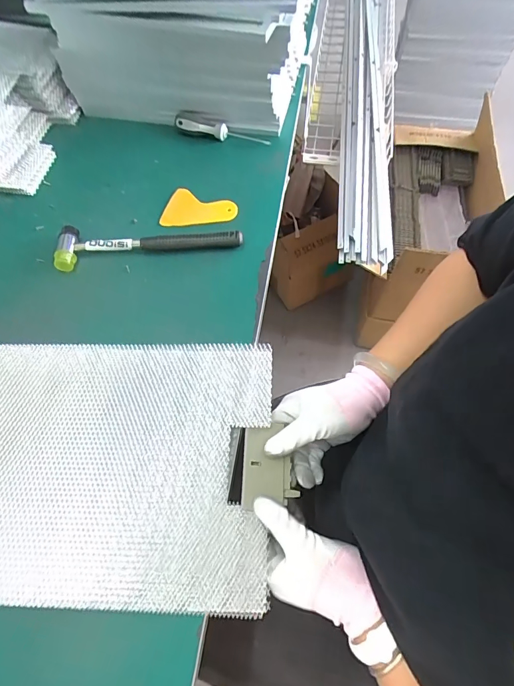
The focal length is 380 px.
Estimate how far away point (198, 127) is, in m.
0.590
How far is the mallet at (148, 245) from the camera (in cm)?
50.7
